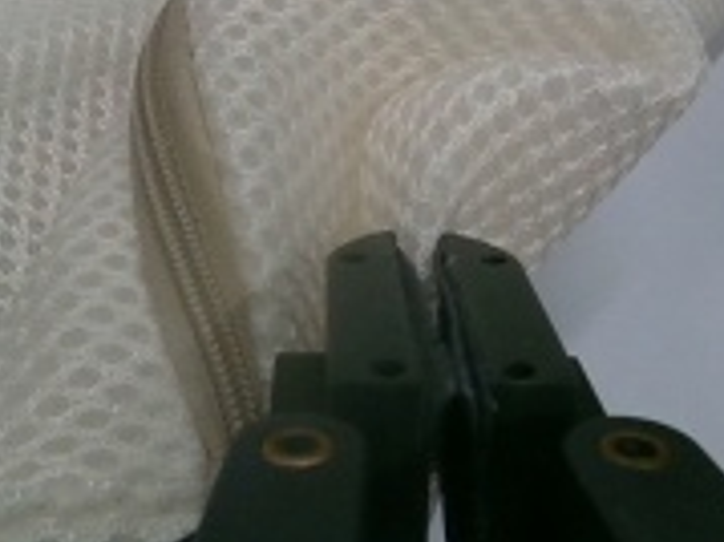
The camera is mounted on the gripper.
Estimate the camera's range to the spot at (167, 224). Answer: 11.9 cm
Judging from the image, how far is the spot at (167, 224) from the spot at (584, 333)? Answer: 9.5 cm
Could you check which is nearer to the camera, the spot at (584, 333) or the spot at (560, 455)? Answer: the spot at (560, 455)
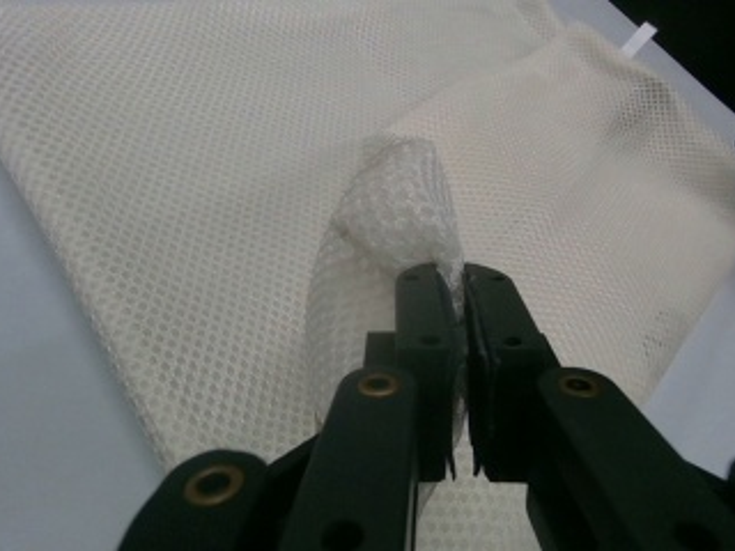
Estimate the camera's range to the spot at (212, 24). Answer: 26.6 cm
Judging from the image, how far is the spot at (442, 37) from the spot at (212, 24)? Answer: 15.6 cm
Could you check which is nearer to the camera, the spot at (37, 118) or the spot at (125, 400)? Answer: the spot at (125, 400)
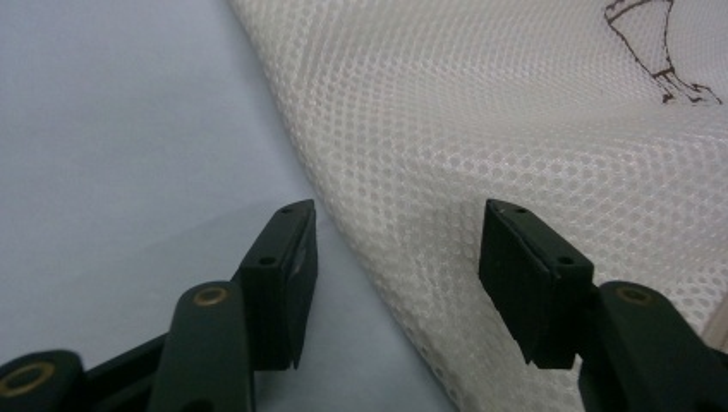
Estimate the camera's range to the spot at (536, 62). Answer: 18.5 cm
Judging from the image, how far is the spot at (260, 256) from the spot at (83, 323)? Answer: 6.1 cm
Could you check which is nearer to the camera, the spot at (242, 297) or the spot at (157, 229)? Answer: the spot at (242, 297)
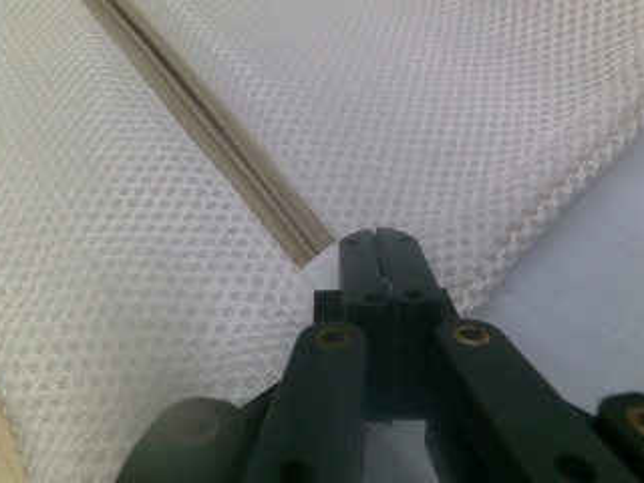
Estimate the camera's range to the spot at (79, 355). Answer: 8.8 cm
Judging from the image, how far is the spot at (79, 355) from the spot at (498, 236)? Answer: 9.3 cm
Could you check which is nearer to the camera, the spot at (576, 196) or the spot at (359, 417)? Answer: the spot at (359, 417)
